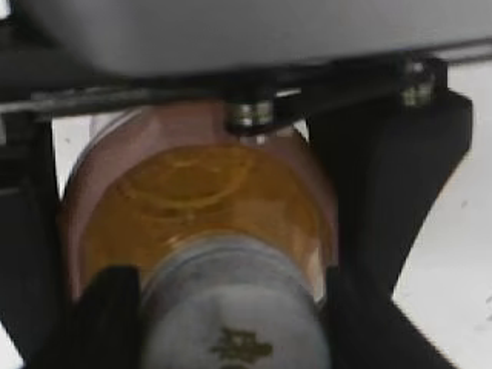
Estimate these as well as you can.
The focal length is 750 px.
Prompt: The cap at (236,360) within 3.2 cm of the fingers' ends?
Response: yes

